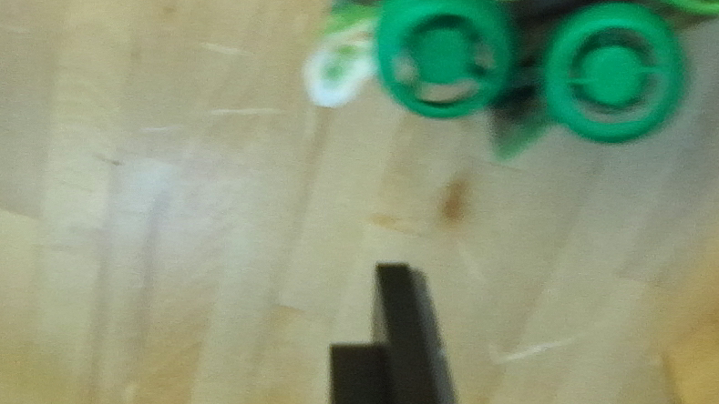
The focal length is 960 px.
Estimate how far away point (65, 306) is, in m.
0.46
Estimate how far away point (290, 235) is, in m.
0.43
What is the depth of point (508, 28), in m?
0.21
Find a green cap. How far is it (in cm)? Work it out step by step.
Pixel: (443, 40)
Endpoints: (375, 42), (515, 42)
Span in pixels = 515 - 375 = 140 px
Real span ≈ 3.1 cm
Distance = focal length × real span / span in pixels = 960 × 3.1 / 140 = 21.3 cm
